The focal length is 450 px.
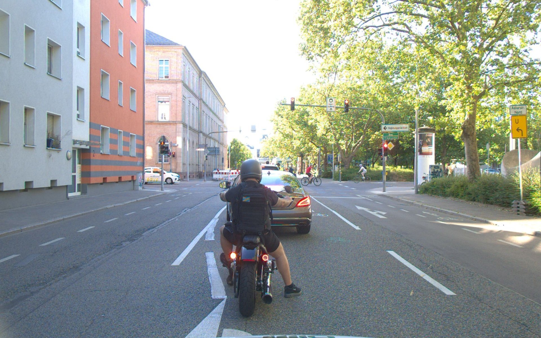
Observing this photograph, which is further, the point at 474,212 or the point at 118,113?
the point at 118,113

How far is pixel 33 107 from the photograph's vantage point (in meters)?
16.4

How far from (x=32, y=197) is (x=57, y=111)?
353cm

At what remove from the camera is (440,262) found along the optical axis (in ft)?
25.2

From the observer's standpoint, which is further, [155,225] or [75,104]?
[75,104]

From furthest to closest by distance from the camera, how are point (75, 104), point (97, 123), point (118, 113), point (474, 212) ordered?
1. point (118, 113)
2. point (97, 123)
3. point (75, 104)
4. point (474, 212)

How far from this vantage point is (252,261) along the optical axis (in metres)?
4.40

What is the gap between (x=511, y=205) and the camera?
55.4ft

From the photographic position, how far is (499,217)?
14.3m

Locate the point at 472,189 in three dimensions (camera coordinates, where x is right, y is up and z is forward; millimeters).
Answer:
(8530, -974, 19609)

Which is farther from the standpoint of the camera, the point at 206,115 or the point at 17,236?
the point at 206,115

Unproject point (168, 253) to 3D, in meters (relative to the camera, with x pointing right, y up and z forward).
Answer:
(-1.94, -1.51, 8.26)

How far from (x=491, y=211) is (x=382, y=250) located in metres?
9.43

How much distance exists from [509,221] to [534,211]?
2.12 meters

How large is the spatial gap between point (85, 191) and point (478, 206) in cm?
1760

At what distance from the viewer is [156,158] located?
48.1m

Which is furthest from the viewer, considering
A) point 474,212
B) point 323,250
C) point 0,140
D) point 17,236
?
point 474,212

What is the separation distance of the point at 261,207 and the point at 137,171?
2637 centimetres

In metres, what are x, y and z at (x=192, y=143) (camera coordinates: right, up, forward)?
(-9.98, 2.59, 55.05)

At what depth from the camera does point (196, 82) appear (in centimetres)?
5816

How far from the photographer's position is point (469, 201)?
65.6 feet

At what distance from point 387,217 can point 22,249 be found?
1026 cm

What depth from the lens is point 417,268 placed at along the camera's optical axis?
704 centimetres
